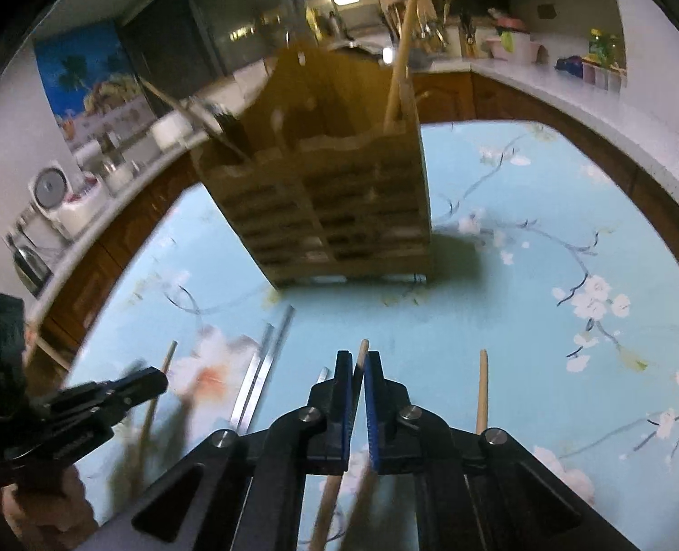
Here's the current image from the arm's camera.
- the point at <395, 201> camera depth: 168 millimeters
- the point at <145, 151> or the point at <485, 246> farther away: the point at <145, 151>
- the point at <249, 199> depth: 187 millimeters
- farther of the point at <366, 518> and the point at <393, 274>: the point at <393, 274>
